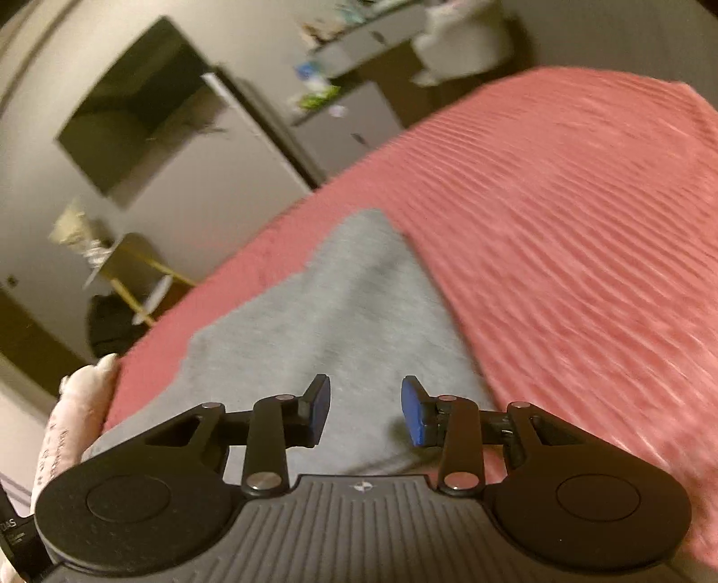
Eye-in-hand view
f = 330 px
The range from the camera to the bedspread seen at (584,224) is 25.0cm.
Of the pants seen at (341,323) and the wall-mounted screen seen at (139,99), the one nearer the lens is the pants.
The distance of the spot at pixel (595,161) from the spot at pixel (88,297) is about 287.0cm.
